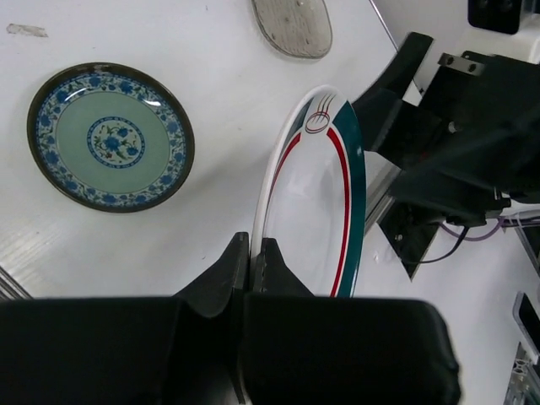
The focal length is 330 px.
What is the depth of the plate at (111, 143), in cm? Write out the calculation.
Actual size ≈ 15.0 cm
Edges: (28, 137), (192, 137)
Size in the image = 192 − 28 = 164 px
Depth = focal length × actual size ÷ size in the image = 330 × 15.0 ÷ 164 = 30.2 cm
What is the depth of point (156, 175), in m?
0.35
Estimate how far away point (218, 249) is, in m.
0.38
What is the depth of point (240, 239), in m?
0.13
